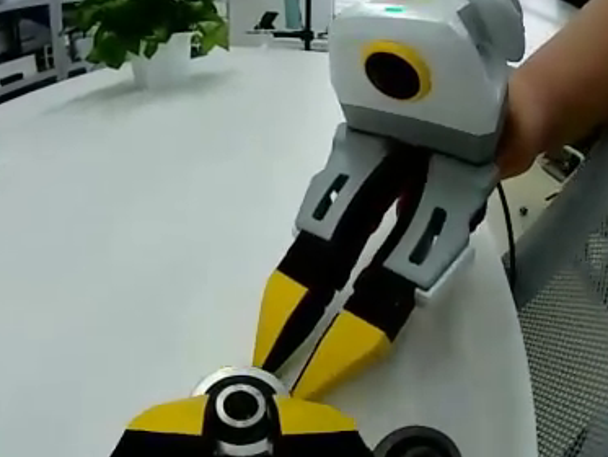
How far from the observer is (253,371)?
13.0cm

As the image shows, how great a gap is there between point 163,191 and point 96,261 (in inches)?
4.04

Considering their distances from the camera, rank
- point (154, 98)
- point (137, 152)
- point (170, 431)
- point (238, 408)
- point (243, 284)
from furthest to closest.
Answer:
point (154, 98) > point (137, 152) > point (243, 284) > point (238, 408) > point (170, 431)

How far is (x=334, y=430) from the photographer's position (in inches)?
3.37

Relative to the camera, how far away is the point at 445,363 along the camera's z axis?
167 millimetres

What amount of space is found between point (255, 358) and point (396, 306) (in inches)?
2.54

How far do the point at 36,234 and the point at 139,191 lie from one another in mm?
101

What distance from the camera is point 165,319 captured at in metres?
0.171

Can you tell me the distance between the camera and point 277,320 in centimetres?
14.5

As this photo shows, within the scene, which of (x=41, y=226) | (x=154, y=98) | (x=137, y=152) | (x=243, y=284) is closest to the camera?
(x=243, y=284)

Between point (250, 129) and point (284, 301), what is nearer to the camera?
point (284, 301)

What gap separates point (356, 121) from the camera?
156mm

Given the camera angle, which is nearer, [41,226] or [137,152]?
[41,226]

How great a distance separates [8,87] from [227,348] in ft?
7.733

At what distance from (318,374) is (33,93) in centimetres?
112.9

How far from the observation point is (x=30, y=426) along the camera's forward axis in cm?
10.0

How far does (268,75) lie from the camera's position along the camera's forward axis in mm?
837

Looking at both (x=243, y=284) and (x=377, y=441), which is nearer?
(x=377, y=441)

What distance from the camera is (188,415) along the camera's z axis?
8.7 centimetres

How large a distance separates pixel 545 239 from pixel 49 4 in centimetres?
259.9

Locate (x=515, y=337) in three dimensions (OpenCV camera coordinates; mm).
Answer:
(139, 67, 184)

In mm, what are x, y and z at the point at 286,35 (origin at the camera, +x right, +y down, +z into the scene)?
(-70, -1122, 1783)

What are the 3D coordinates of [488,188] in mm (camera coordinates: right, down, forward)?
(79, -17, 131)
